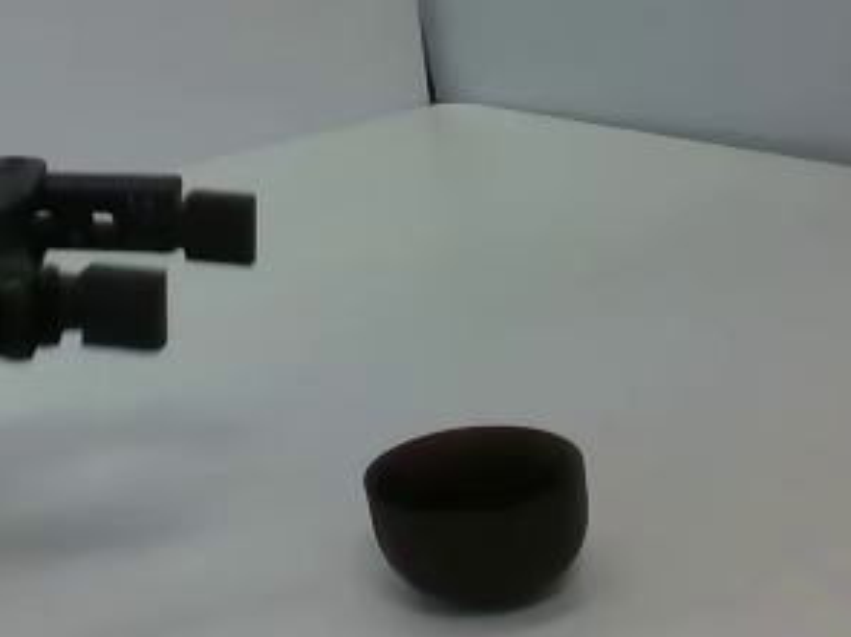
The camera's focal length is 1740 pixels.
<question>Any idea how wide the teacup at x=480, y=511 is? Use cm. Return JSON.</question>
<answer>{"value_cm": 4.8}</answer>
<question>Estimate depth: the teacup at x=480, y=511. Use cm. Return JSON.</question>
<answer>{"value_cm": 38.2}</answer>
